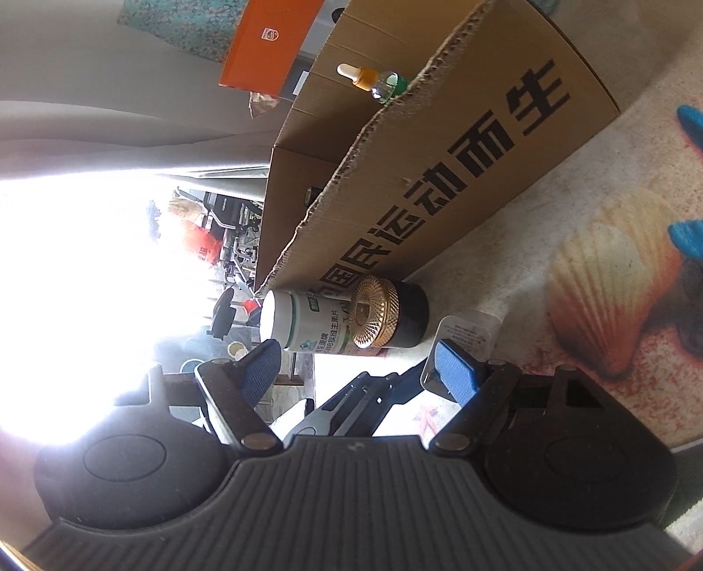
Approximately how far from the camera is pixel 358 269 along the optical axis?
10.76 inches

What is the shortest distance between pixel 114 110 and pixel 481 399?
1.663 m

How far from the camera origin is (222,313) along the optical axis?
1.926 metres

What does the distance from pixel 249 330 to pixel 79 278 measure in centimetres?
144.3

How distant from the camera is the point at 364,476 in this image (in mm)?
48

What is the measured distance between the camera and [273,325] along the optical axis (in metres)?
0.264

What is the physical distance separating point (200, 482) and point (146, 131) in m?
1.618

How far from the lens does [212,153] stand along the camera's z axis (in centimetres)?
128.8

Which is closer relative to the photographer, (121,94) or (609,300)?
(609,300)

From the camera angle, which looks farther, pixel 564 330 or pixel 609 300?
pixel 564 330

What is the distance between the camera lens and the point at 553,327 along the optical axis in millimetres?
159

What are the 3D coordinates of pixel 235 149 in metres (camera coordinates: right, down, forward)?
(-0.531, -0.527, 1.328)

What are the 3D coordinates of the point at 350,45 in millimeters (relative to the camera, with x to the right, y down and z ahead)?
(-5, -237, 293)

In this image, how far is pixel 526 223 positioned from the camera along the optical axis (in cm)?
18.8

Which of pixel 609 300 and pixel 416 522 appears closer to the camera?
pixel 416 522

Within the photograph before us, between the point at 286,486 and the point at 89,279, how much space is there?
2679mm

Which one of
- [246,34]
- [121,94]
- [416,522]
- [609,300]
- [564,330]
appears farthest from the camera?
[121,94]

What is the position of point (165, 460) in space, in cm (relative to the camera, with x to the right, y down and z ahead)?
(-3.5, 3.5, 4.6)

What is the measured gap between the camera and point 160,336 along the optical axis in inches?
81.80

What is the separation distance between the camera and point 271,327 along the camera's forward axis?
0.265 m

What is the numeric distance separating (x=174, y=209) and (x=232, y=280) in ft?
3.054

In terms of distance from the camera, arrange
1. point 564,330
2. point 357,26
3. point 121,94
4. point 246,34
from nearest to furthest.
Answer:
point 564,330, point 357,26, point 246,34, point 121,94

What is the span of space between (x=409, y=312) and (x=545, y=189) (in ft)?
0.442
